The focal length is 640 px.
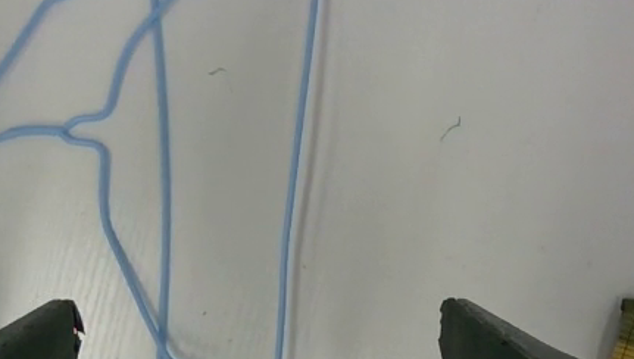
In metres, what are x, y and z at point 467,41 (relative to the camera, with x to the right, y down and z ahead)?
(0.084, -0.077, 0.377)

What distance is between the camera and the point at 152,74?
14.34 inches

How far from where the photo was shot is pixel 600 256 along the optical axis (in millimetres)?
359

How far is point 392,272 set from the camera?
1.153 ft

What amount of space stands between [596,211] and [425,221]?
94 millimetres

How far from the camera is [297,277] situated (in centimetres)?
34.8

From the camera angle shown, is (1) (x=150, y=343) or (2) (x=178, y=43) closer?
(1) (x=150, y=343)

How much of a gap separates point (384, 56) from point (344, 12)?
0.034m

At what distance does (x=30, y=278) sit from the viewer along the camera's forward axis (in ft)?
1.116

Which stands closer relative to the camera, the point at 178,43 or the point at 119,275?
the point at 119,275

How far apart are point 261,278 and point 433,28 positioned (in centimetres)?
17.2

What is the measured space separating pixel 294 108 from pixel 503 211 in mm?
129

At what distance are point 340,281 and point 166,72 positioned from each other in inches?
6.06

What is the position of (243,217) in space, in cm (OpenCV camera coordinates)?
(-4.1, 2.1, 35.3)

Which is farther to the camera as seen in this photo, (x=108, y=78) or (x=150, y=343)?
(x=108, y=78)

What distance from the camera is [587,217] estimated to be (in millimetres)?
362

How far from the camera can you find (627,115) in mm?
374

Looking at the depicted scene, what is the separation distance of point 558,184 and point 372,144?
10.5cm

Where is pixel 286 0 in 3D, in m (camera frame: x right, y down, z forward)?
(-0.019, -0.102, 0.376)

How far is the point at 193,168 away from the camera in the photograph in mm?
356

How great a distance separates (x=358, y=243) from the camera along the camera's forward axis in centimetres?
35.3
